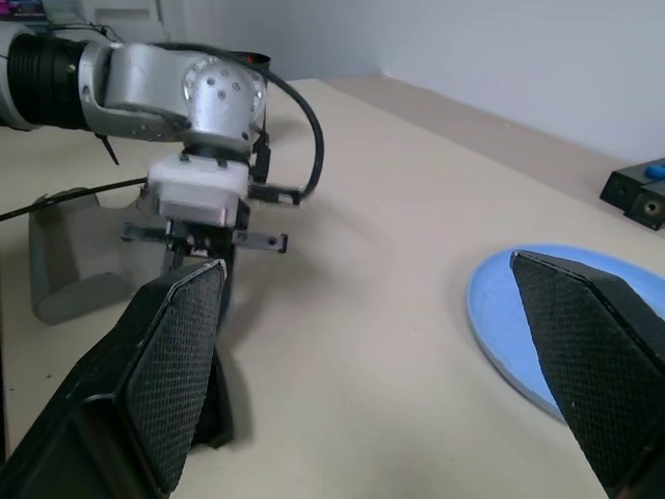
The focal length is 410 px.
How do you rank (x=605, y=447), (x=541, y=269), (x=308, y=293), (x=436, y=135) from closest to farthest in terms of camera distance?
(x=605, y=447)
(x=541, y=269)
(x=308, y=293)
(x=436, y=135)

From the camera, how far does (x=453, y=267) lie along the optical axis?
0.38 meters

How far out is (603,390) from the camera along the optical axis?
6.8 cm

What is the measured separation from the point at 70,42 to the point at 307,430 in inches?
11.16

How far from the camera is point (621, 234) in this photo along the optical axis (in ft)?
1.47

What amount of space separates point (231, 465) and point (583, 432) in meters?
0.20

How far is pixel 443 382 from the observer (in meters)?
0.27

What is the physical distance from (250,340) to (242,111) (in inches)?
6.15

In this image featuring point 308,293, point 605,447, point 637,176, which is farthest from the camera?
point 637,176

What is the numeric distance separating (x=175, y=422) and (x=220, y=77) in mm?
235

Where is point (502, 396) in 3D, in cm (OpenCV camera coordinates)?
(11.4, 9.8, 26.7)

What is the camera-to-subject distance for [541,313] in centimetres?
8.7

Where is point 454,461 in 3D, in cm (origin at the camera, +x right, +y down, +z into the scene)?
(7.1, 12.1, 23.0)

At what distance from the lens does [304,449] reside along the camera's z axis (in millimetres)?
232

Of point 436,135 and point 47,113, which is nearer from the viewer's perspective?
point 47,113

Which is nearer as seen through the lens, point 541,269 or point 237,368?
point 541,269

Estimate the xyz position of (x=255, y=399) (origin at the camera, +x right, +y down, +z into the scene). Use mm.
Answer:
(-46, 95, 256)

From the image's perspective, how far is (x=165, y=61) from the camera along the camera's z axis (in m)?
0.25

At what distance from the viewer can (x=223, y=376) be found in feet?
0.84

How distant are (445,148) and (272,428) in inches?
19.89

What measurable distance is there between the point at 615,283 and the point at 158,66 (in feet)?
0.87

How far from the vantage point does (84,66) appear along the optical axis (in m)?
0.25

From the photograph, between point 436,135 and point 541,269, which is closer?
point 541,269
